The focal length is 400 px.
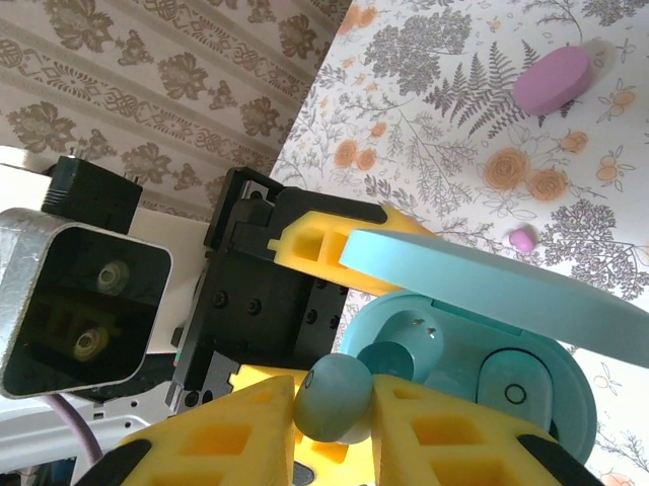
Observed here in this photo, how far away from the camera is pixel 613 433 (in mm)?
268

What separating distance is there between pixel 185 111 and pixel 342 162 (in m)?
0.263

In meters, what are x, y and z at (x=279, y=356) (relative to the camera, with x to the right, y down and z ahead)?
(-0.019, 0.044, 0.153)

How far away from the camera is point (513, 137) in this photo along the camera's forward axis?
1.194ft

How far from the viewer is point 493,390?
8.6cm

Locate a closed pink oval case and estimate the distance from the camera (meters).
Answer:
[553, 79], 0.327 meters

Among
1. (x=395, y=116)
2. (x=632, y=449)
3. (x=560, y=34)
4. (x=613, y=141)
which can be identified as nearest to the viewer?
(x=632, y=449)

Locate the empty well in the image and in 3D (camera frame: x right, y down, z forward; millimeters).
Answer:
(401, 356), at (19, 30, 102)

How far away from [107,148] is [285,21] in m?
0.332

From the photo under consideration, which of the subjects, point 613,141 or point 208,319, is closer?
point 208,319

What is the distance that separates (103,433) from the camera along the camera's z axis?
356 millimetres

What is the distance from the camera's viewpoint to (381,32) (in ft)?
1.714

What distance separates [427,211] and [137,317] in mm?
343

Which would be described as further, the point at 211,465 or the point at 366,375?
the point at 366,375

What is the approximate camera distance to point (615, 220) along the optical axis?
294 millimetres

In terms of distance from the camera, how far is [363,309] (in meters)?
0.106

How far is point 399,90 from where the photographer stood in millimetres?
479

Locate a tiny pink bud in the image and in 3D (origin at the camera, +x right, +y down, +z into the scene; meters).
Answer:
[521,240], at (0.162, -0.002, 0.329)

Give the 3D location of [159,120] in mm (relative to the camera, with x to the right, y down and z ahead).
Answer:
(-249, -181, 583)

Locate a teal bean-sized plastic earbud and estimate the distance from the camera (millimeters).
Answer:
(333, 398), 80 millimeters

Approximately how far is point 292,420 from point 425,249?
4.7 cm
